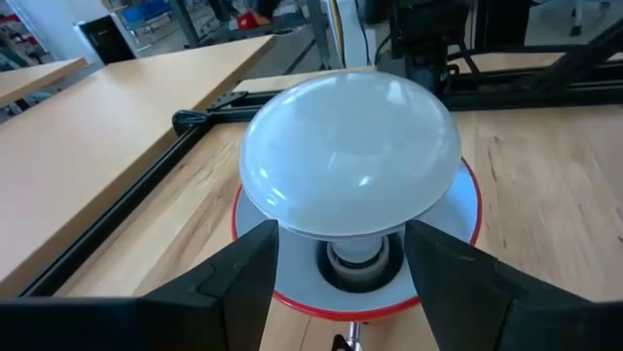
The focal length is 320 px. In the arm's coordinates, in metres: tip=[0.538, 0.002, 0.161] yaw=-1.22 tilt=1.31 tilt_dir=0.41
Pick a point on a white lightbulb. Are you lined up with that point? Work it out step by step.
White lightbulb: pixel (350, 150)
Where the gripper would land if it went straight down: (343, 233)
Gap right in the image: about 0.008 m
Gap up in the image: about 0.027 m
Image right, in the arm's axes = (cos(yaw), sin(yaw)) = (cos(-1.22), sin(-1.22)) = (0.344, -0.939)
Image up, in the arm's axes = (-sin(yaw), cos(yaw)) = (0.939, 0.344)
Move = gap right * image right + gap up * image up = 0.008 * (0.344, -0.939) + 0.027 * (0.939, 0.344) = (0.028, 0.002) m
Target = tip + move = (0.538, 0.002) + (0.028, 0.002) = (0.566, 0.004) m
Length of the move = sqrt(0.028^2 + 0.002^2) = 0.028 m
Lined up (within 0.02 m)? 0.028 >= 0.02, so no
